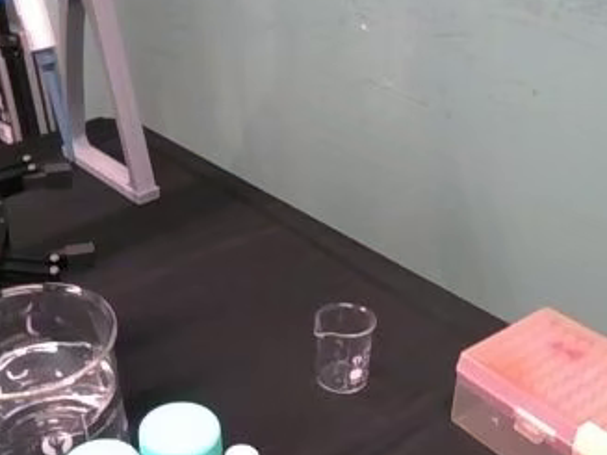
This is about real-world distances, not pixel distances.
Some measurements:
How far is the point at x=173, y=207 from the point at x=602, y=277? 0.465 m.
Camera distance of the point at x=299, y=244? 0.665 m.
Between the point at x=490, y=357 and the point at x=238, y=21, how much farther out is the latter? 0.716 m.
what is distance of the point at x=322, y=75 to the camera 1.057 m.
Looking at this photo, what's the depth of the point at x=77, y=153? 0.809 m.
How far into the scene is the point at x=173, y=207, counting from the camera? 0.724 m.
Depth of the point at x=602, y=277 from the viewer? 0.831 m.
